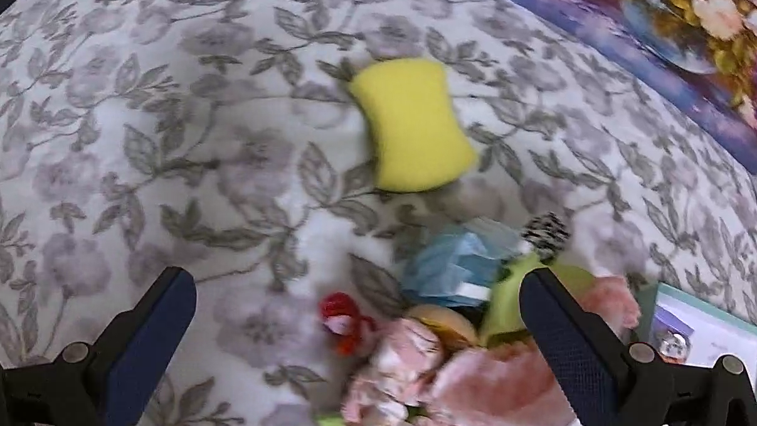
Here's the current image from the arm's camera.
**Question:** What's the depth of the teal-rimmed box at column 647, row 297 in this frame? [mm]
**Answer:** approx. 238 mm

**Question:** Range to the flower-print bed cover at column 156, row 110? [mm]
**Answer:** approx. 297 mm

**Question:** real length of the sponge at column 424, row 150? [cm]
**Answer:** approx. 10.1 cm

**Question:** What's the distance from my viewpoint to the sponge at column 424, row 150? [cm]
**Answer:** approx. 26.9 cm

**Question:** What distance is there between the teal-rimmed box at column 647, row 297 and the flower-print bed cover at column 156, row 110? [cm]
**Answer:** approx. 44.7 cm

